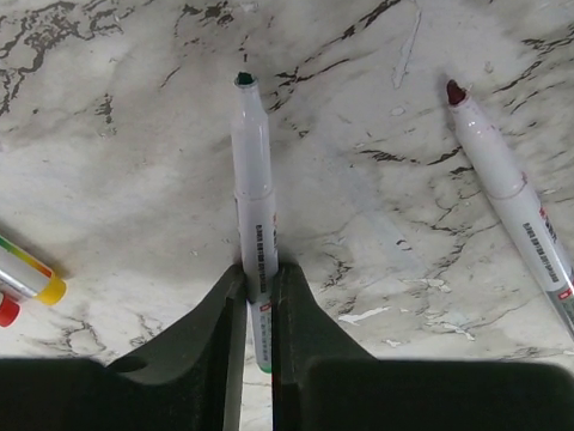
how far pixel (377, 66) from the whitish pen at (254, 178)
Answer in meters. Just the number.
Answer: 0.038
Camera distance of the whitish pen at (254, 178) in meters? Just the number.
Answer: 0.111
Check whether the distance from the camera to pixel (569, 158) exceeds 0.067 m. Answer yes or no.
Answer: Yes
Depth reading at pixel (377, 66) in meters? Just the number.
Answer: 0.094
